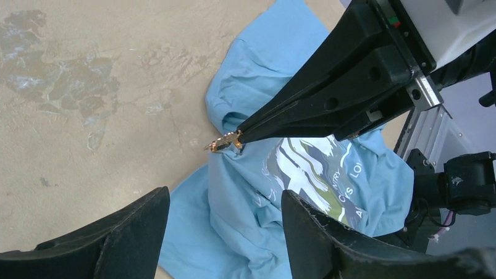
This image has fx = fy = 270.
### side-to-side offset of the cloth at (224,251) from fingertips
left 0.9 cm

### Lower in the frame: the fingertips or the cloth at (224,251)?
the cloth at (224,251)

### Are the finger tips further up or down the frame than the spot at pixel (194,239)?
up

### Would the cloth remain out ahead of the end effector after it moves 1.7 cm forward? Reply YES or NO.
YES

